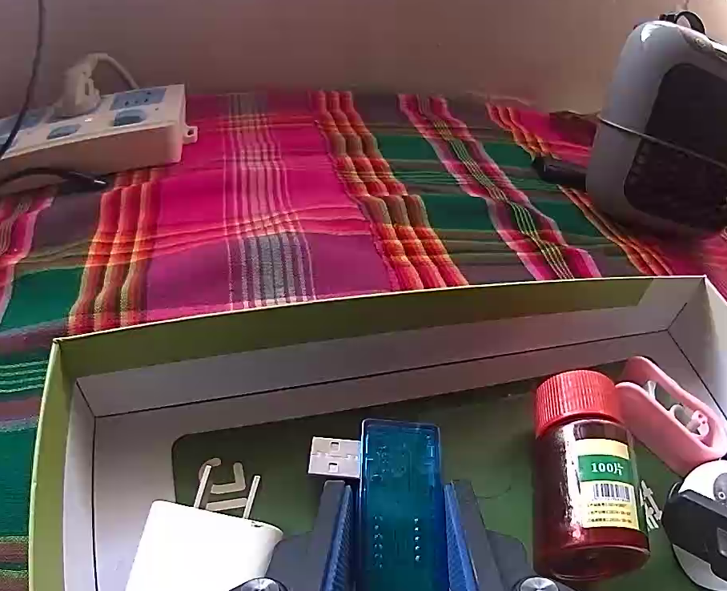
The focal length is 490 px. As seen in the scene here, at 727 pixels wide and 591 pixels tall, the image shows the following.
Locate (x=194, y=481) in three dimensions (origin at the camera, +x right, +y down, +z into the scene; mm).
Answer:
(-48, 50, 124)

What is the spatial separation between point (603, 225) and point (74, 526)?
0.300m

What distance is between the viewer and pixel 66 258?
191 mm

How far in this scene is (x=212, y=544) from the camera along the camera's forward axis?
0.093 metres

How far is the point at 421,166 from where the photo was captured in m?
0.289

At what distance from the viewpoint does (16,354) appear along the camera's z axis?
14.9 centimetres

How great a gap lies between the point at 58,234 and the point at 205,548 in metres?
0.179

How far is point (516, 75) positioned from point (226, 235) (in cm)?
31.3

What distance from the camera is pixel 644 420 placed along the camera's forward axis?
0.482 feet

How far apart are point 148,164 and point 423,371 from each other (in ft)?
0.646

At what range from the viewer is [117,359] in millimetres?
124

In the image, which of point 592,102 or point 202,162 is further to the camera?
point 592,102

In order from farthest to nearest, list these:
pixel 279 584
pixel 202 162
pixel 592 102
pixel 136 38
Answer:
pixel 592 102 > pixel 136 38 > pixel 202 162 > pixel 279 584

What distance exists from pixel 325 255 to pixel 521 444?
0.109 metres

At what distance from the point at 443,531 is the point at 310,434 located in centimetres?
5.1

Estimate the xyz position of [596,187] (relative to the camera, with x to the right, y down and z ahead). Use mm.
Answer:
(140, -70, 274)

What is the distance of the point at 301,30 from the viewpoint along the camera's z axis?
335 millimetres

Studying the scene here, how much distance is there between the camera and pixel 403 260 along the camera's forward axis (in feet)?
0.699

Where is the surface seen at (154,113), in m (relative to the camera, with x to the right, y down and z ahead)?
(-0.121, -0.109, 0.256)

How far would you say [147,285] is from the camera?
0.179 meters

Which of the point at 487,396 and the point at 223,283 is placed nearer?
the point at 487,396

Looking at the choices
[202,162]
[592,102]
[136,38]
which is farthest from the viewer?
[592,102]

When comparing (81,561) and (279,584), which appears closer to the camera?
(279,584)
